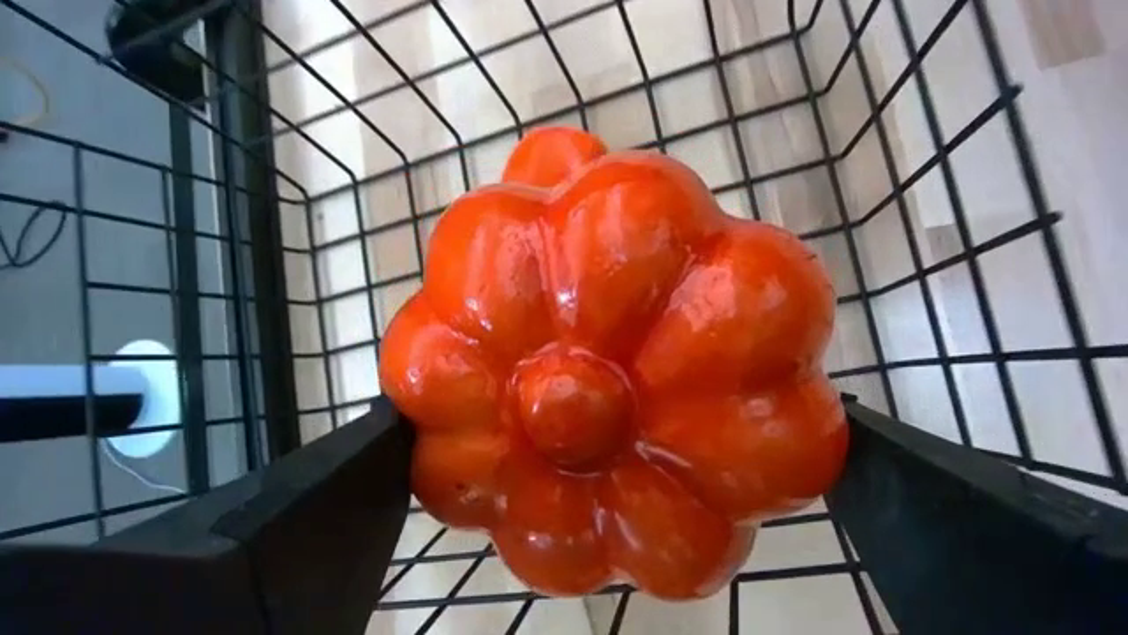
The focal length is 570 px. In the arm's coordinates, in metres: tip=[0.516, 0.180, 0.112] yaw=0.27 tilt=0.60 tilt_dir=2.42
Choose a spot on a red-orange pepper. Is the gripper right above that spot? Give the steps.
Red-orange pepper: at (607, 369)
Spot straight below the gripper: (621, 423)
Gap right in the picture ≈ 0.004 m
Gap up in the picture ≈ 0.008 m
Picture right, in the arm's axes = (cos(yaw), sin(yaw)) = (cos(0.27), sin(0.27)) = (0.964, 0.267)
Picture up, in the arm's axes = (-sin(yaw), cos(yaw)) = (-0.267, 0.964)
Move = gap right × picture right + gap up × picture up = 0.004 × (0.964, 0.267) + 0.008 × (-0.267, 0.964) = (0.002, 0.009) m
New position = tip + move = (0.516, 0.180) + (0.002, 0.009) = (0.518, 0.189) m
Distance to move = √(0.002² + 0.009²) = 0.009 m
Lined up (within 0.02 m)? 0.009 < 0.02, so yes
